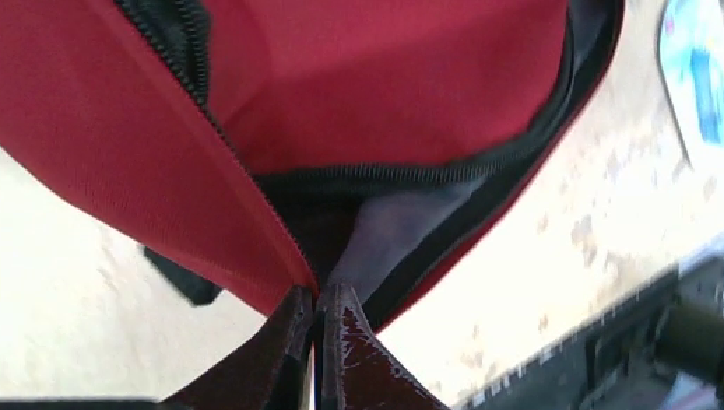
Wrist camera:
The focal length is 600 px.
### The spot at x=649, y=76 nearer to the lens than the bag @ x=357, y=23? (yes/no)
No.

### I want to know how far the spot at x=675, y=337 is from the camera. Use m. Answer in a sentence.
Along the camera's viewing axis, the spot at x=675, y=337 is 0.499 m out.

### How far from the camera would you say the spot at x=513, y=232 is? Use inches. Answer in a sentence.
The spot at x=513, y=232 appears at a camera distance of 15.7 in.

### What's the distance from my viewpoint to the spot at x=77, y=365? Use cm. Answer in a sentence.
The estimated depth of the spot at x=77, y=365 from the camera is 25.6 cm.

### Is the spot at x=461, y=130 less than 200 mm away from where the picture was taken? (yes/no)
No.

